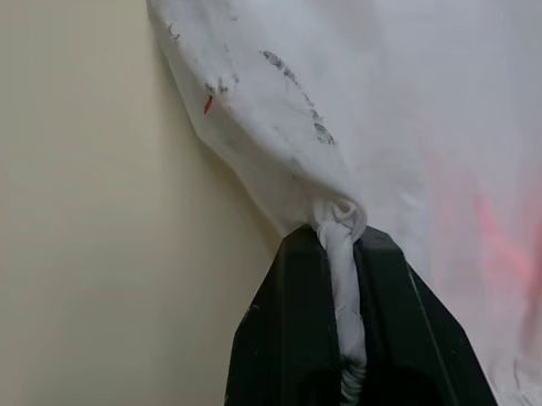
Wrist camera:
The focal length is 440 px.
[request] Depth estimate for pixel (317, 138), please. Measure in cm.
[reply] Approx. 8.0 cm
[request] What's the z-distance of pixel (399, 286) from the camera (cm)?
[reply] Approx. 6.5 cm
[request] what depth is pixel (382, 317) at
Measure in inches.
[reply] Approx. 2.4 in
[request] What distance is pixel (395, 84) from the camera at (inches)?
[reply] Approx. 4.9 in
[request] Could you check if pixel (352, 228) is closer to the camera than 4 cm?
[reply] Nope
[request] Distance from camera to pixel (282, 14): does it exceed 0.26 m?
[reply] Nope
